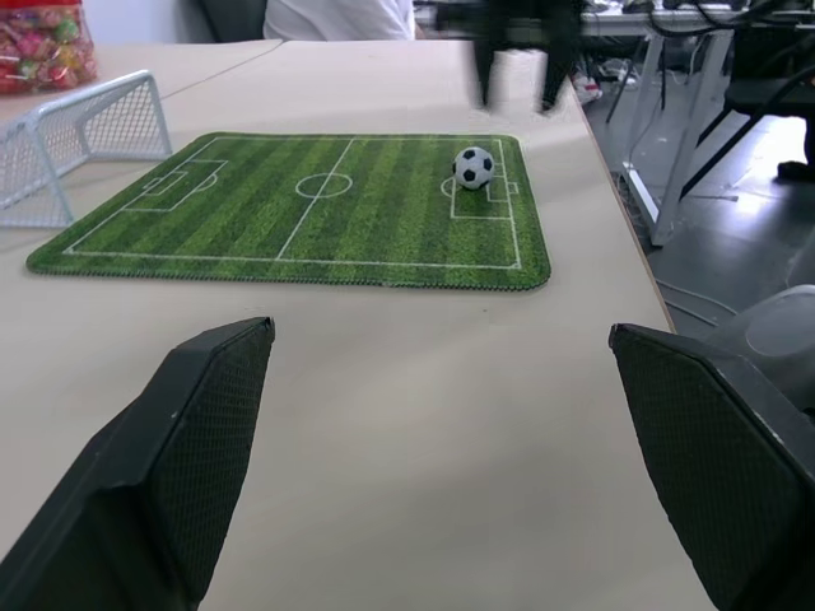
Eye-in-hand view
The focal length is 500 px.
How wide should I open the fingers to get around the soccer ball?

2.1 cm

